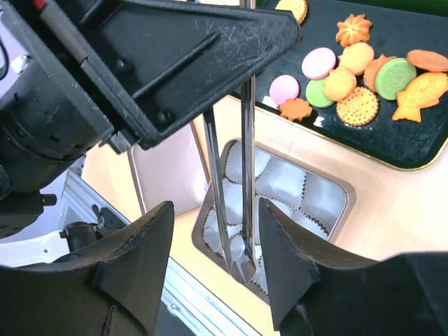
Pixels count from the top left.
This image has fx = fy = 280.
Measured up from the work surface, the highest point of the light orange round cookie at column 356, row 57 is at 22 mm.
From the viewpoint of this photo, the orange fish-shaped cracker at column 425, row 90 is 291 mm away.
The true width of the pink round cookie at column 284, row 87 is 44 mm.
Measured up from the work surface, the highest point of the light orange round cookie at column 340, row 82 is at 35 mm.
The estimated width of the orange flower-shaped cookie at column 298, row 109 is 42 mm.
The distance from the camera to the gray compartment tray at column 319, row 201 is 365 mm.
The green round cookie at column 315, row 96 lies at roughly 370 mm from the camera.
